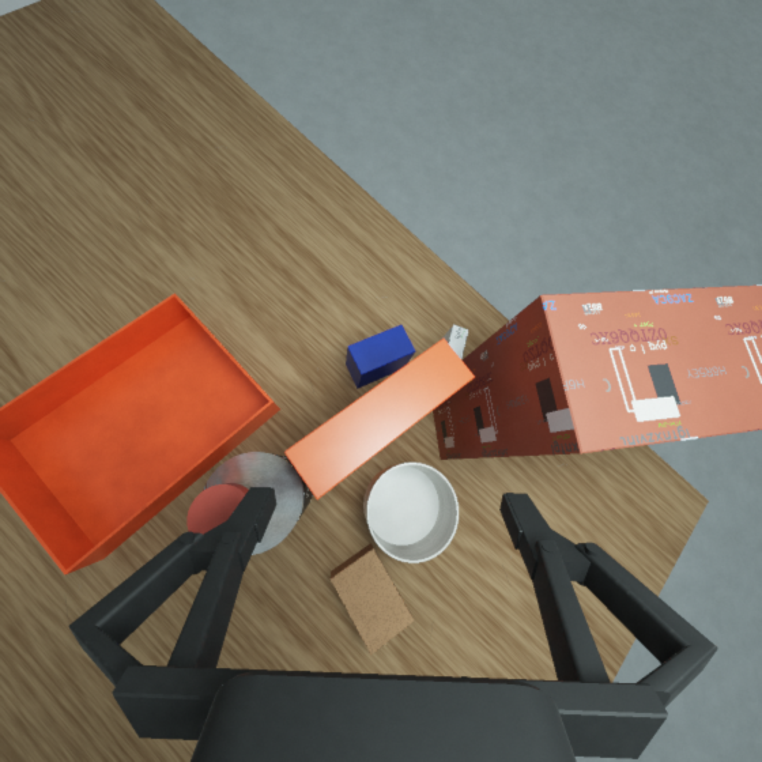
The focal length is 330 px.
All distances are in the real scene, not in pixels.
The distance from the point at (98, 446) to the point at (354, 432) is 0.316 m.
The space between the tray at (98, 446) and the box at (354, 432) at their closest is 0.063 m.
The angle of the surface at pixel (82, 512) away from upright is 90 degrees.
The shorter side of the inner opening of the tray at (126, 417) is 0.157 m.
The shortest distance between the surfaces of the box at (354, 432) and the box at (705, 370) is 0.020 m.
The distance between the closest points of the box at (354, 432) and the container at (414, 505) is 0.026 m.
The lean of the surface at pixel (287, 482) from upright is 25 degrees.
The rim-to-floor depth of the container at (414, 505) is 0.056 m.
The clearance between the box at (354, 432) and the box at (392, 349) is 0.023 m.
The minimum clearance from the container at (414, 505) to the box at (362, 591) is 0.008 m.
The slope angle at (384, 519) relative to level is 0 degrees.
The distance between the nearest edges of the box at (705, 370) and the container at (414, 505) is 0.023 m.
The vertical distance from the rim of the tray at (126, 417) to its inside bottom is 0.046 m.
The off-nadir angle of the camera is 16 degrees.
